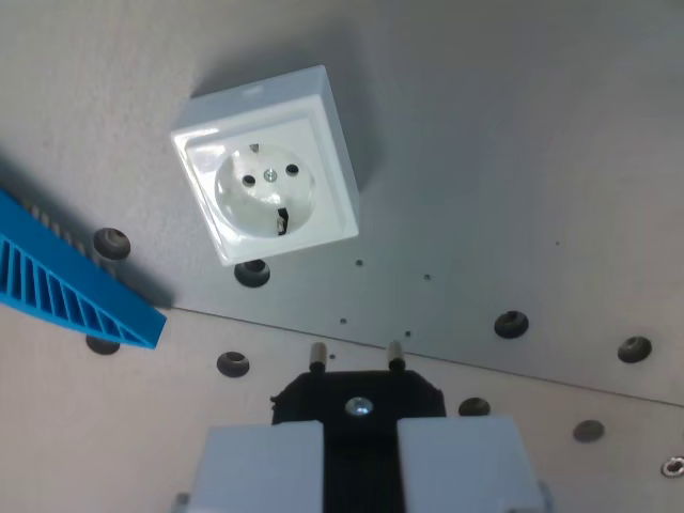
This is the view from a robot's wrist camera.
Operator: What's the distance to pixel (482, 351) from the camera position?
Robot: around 35.7 cm
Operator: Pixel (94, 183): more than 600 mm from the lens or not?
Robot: no
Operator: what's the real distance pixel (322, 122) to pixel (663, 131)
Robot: around 16.2 cm
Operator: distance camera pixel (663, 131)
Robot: around 29.6 cm
